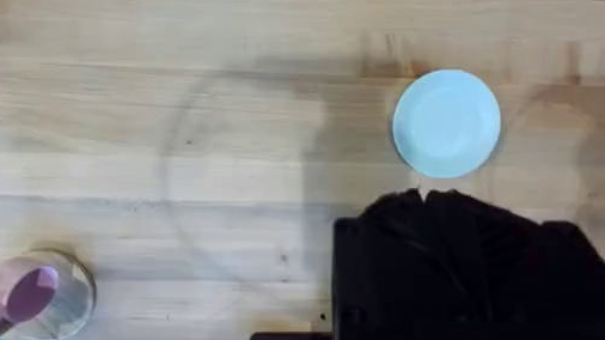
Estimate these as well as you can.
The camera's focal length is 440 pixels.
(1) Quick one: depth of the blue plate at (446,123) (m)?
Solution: 0.456 meters
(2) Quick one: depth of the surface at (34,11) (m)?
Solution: 0.447 meters
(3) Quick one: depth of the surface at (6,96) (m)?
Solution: 0.458 meters
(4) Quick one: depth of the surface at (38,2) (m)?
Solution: 0.445 meters
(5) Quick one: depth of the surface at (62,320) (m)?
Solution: 0.487 meters
